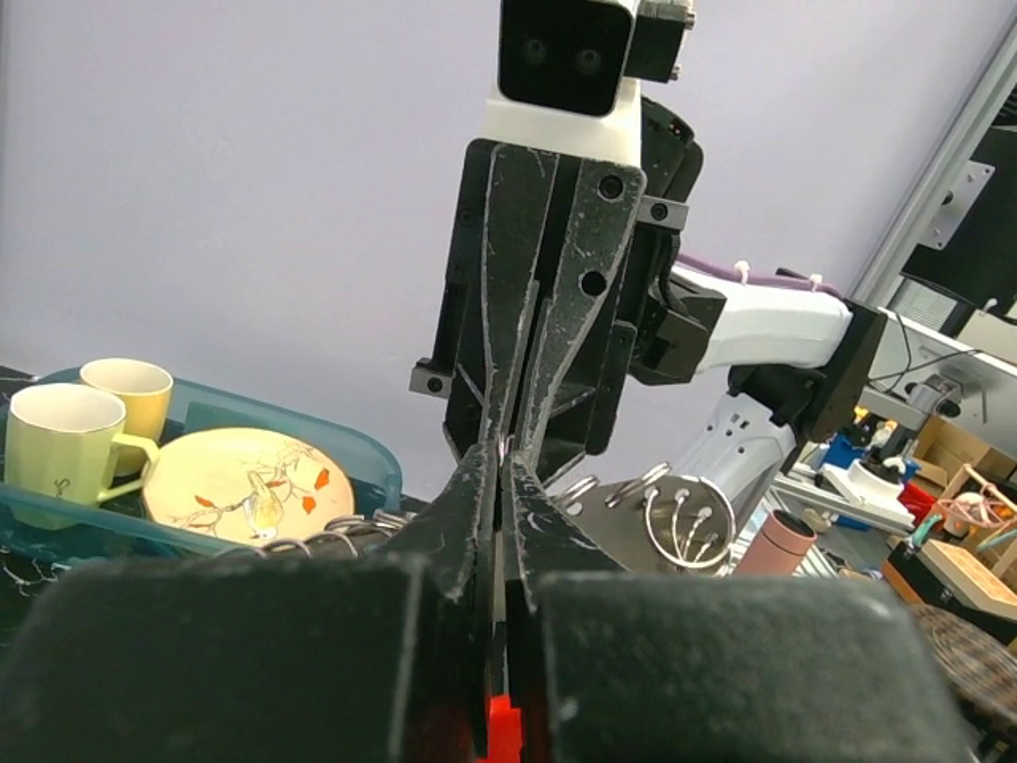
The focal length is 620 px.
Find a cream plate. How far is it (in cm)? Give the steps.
Position in the image: (242, 485)
Endpoints: (153, 466), (354, 507)
Size in pixels = √((354 − 153)² + (507 − 466)²) = 205 px
True size ≈ 19.4 cm
Distance = focal length × true size ÷ size in pixels = 620 × 19.4 ÷ 205 = 58.7 cm
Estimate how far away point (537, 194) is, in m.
0.198
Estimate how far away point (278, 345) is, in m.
0.795
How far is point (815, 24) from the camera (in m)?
0.673
